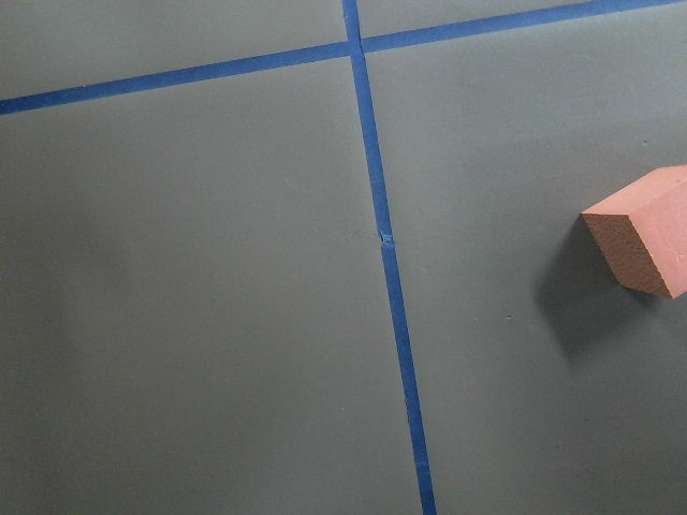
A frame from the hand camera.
[request] Tell me the distance from the camera to the spot at x=223, y=160. Measure in m.
[reply] 0.348 metres
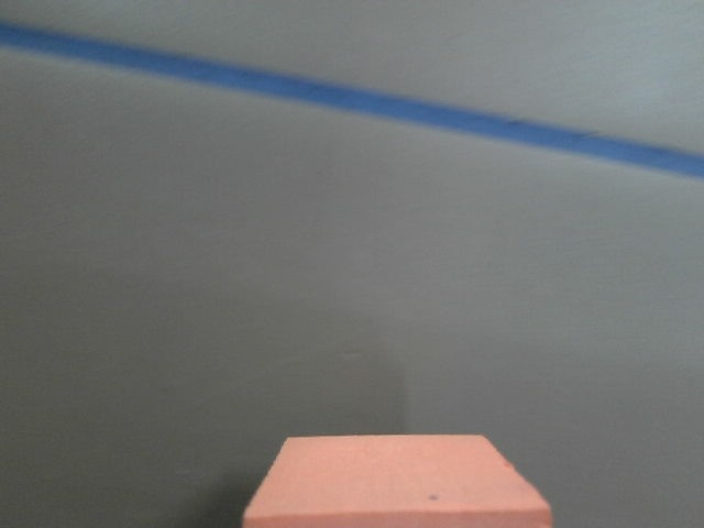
[request] Tell me the distance from the camera to the spot at x=580, y=337. Measure in m.
[reply] 0.209 metres
